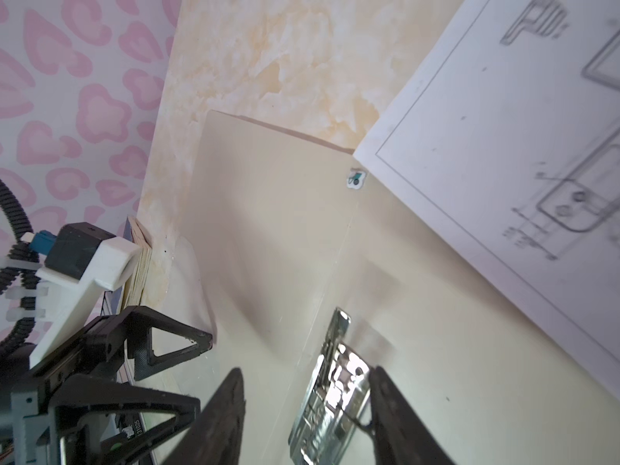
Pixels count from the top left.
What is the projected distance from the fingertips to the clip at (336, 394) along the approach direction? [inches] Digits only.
1.7
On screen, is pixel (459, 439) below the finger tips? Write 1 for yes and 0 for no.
1
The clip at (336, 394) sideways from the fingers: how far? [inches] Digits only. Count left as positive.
-0.9
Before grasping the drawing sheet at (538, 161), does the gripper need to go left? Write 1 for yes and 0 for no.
0
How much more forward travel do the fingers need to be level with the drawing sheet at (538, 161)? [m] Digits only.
0.049
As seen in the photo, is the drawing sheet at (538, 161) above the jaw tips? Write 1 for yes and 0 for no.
1
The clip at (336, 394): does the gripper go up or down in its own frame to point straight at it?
down
